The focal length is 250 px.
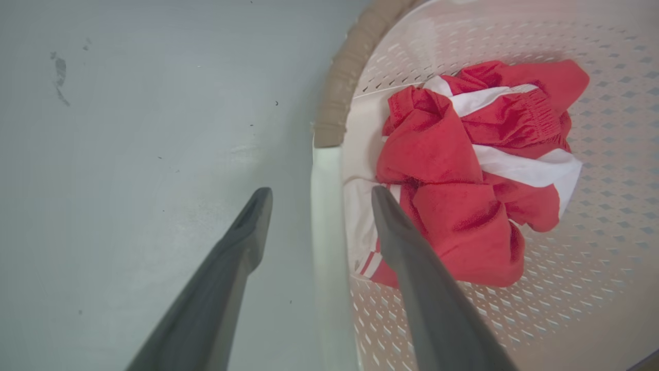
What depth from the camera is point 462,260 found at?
6.79 inches

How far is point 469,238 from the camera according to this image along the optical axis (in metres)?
0.170
